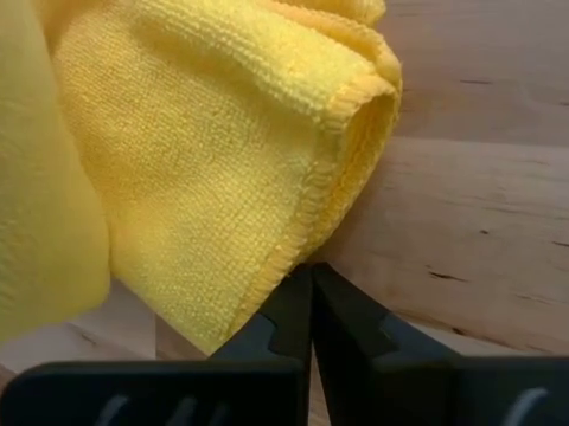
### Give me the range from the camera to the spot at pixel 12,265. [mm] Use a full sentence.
In this image, the depth of the spot at pixel 12,265 is roughly 96 mm.

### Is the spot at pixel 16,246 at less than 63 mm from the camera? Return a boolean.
False

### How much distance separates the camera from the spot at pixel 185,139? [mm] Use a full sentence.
The spot at pixel 185,139 sits 107 mm from the camera.

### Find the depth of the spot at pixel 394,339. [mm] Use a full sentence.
The camera depth at the spot at pixel 394,339 is 64 mm.

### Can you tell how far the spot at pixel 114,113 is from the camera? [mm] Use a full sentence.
In this image, the depth of the spot at pixel 114,113 is roughly 115 mm.

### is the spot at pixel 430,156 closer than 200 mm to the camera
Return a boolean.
True

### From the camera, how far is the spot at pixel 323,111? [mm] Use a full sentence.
The distance from the camera to the spot at pixel 323,111 is 82 mm.

